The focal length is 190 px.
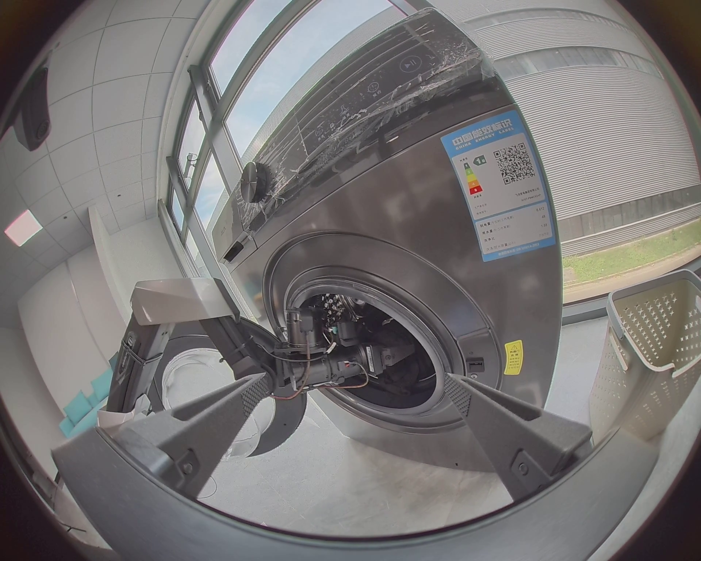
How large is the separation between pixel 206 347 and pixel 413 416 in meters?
0.461

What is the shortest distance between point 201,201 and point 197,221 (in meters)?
0.343

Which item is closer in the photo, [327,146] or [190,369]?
[327,146]

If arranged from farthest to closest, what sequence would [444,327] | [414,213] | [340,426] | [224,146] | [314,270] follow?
[224,146]
[340,426]
[314,270]
[444,327]
[414,213]

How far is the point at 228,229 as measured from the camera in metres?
0.336

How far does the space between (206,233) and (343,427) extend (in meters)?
2.596

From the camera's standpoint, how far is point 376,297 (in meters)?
0.229

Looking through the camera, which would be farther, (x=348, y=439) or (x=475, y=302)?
(x=348, y=439)

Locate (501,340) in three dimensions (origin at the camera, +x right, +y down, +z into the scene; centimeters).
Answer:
(15.7, 6.4, 16.3)

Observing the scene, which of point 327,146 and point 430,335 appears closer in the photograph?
point 327,146

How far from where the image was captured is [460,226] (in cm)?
14.3

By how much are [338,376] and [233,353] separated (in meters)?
0.158

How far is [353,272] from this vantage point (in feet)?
0.768

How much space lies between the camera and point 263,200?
0.781 ft

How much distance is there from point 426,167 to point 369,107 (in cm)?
7.1

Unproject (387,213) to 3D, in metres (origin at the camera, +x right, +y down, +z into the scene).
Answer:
(0.034, -0.062, 0.171)

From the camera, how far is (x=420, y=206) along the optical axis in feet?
0.500

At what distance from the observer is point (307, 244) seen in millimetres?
247

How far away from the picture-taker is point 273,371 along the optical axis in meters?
0.242

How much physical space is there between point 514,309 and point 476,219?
0.094m

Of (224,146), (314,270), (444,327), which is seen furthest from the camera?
(224,146)

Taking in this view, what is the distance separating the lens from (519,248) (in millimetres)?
123

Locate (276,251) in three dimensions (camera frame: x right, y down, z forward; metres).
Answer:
(-0.119, -0.043, 0.287)
